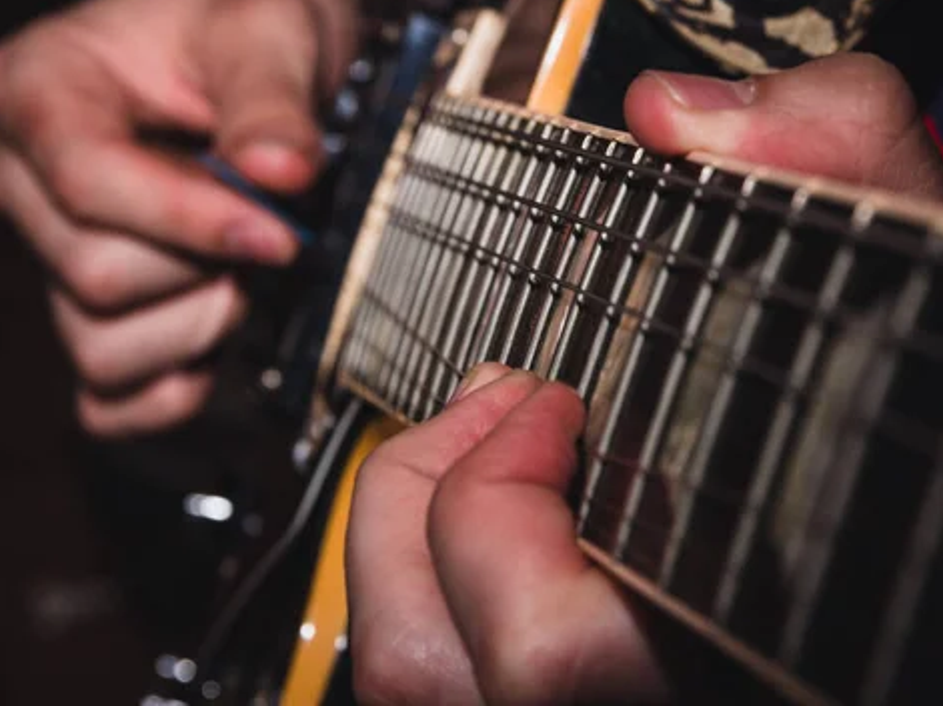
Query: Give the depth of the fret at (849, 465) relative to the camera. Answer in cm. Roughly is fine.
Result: approx. 11 cm
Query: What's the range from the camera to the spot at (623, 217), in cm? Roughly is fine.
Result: approx. 14 cm
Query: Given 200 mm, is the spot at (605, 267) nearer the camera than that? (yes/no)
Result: yes
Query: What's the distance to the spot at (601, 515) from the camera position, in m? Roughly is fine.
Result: approx. 0.13 m
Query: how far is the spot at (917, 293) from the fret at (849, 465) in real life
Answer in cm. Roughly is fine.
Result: approx. 2 cm
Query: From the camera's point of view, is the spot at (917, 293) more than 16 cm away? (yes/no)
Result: no
